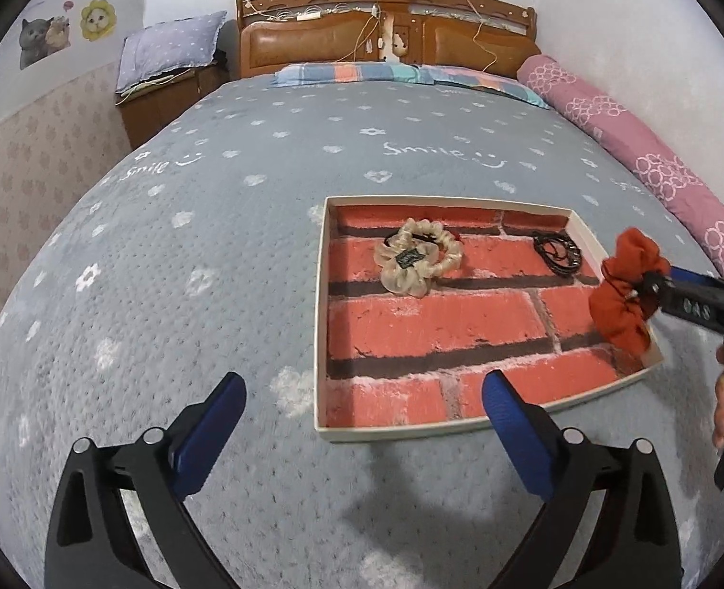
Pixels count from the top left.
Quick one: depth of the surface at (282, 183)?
roughly 39.8 cm
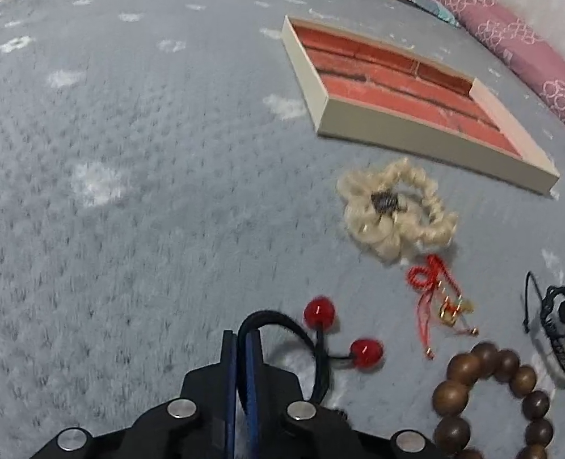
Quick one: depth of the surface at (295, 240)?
roughly 19.7 cm
